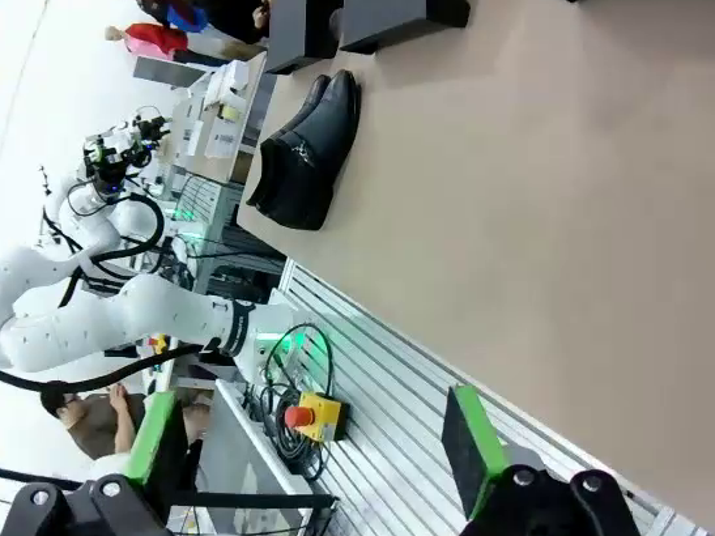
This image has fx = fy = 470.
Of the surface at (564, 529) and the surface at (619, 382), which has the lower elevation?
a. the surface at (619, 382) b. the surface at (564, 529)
a
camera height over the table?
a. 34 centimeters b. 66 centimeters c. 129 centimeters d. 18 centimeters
a
